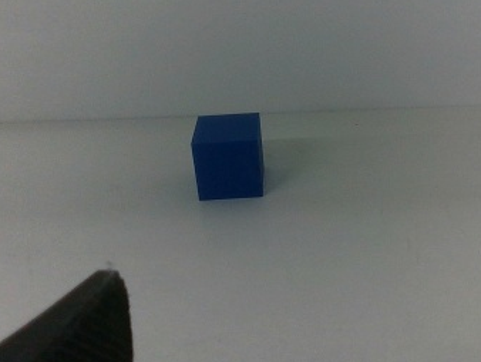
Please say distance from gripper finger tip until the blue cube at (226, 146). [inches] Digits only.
14.6
